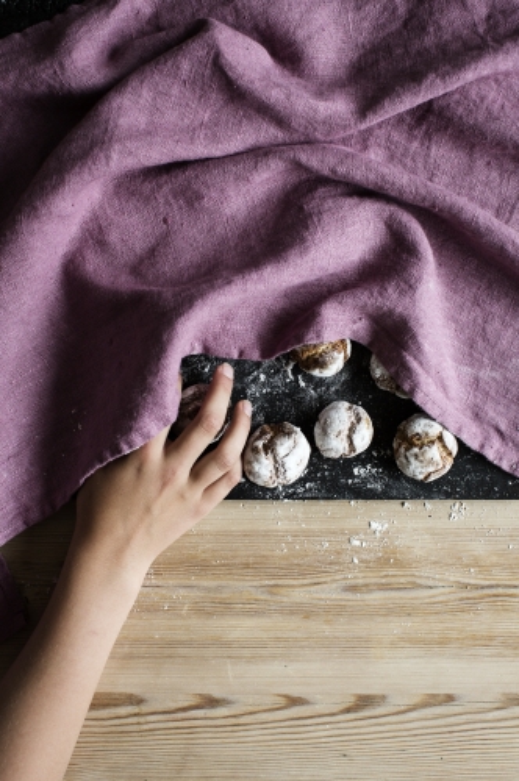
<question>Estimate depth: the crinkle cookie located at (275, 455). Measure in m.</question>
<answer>0.779 meters</answer>
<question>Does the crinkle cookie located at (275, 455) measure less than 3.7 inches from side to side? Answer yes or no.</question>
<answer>Yes</answer>
